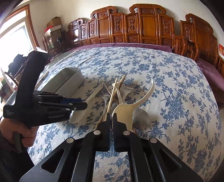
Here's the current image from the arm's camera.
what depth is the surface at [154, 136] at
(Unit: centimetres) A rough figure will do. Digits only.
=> 15
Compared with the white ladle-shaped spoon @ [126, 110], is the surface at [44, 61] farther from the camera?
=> nope
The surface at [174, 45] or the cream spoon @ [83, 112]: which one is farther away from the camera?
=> surface at [174, 45]
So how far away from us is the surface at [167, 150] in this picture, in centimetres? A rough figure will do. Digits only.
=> 5
